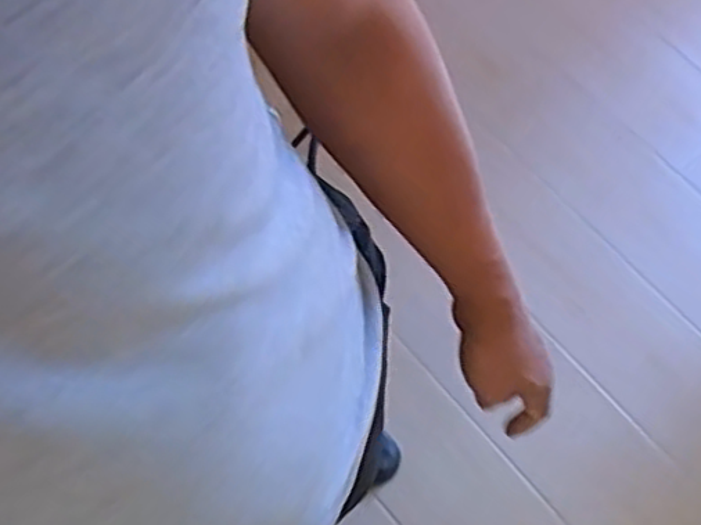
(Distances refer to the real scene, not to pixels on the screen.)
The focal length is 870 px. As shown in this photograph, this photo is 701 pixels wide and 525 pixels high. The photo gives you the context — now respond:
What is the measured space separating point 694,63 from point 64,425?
159.4cm

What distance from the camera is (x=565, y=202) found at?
1.507 metres

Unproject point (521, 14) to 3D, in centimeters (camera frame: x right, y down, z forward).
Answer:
(32.7, -46.9, 162.6)

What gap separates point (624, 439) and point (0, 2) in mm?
1321

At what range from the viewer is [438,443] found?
137.1cm

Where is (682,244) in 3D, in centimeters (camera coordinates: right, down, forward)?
(58.7, -3.2, 147.8)

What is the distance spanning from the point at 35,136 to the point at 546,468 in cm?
125.1

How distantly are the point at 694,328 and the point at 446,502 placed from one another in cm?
51.5

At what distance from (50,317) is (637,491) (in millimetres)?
1255

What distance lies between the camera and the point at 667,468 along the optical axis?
133.6 cm

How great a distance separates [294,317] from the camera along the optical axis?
0.362 metres

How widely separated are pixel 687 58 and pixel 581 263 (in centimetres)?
49.1

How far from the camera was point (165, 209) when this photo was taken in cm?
25.3

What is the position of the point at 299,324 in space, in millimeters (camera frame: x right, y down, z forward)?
(-20, 26, 370)

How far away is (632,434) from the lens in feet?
4.466

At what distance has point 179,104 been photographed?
241mm

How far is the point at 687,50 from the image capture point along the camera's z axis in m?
1.621

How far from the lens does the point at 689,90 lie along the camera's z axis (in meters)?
1.599
